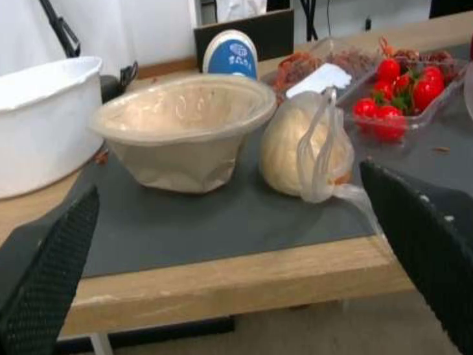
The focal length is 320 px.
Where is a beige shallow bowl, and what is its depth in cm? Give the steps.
Pixel: (174, 148)
Edges: (117, 155), (272, 113)
Apparent span = sqrt((272 - 117)**2 + (155 - 113)**2) = 161 px
Physical span ~ 14.7 cm
Distance from the camera = focal length * physical span / apparent span = 320 * 14.7 / 161 = 29.2 cm
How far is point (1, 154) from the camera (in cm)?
35.9
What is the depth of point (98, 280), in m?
0.245
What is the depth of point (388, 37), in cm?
68.7
